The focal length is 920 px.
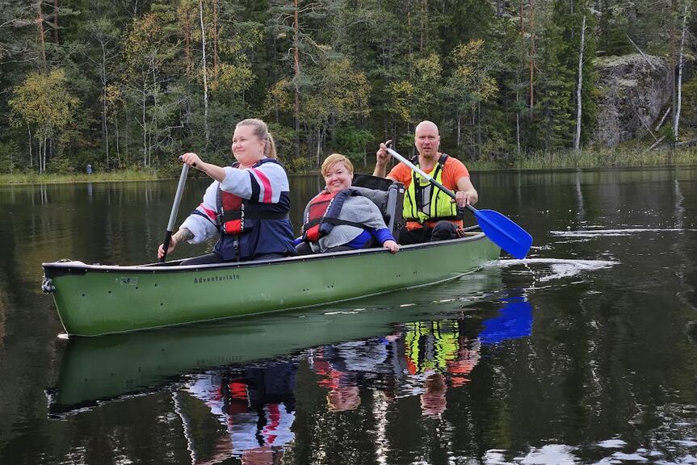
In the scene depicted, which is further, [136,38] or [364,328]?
[136,38]

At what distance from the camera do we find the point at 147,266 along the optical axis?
22.1 ft

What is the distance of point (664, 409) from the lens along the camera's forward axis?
462 centimetres

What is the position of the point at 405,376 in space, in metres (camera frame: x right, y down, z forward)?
(0.33, 0.85, 5.46)

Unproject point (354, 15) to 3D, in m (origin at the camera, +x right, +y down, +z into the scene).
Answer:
(0.28, -10.55, 44.88)

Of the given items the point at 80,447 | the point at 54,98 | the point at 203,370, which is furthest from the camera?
the point at 54,98

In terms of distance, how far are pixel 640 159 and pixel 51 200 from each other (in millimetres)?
26493

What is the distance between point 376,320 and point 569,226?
784 centimetres

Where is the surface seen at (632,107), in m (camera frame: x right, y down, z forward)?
(15.21, -6.68, 49.34)

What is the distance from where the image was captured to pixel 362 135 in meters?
44.1

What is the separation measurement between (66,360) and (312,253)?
2.92 metres

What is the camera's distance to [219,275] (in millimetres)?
7176

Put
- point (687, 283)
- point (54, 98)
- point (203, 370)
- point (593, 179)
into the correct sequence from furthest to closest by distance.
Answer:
point (54, 98), point (593, 179), point (687, 283), point (203, 370)

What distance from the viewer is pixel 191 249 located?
496 inches

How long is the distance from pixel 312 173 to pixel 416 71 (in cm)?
946

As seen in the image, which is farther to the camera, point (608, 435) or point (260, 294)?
point (260, 294)

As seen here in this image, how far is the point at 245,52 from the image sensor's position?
44438mm

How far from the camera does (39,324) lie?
735 centimetres

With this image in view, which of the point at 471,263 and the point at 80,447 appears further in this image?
the point at 471,263

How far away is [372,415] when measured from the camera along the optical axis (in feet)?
15.2

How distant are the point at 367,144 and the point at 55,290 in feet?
135

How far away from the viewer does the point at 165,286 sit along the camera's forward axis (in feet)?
22.7

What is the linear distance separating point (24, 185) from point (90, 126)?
27.2ft
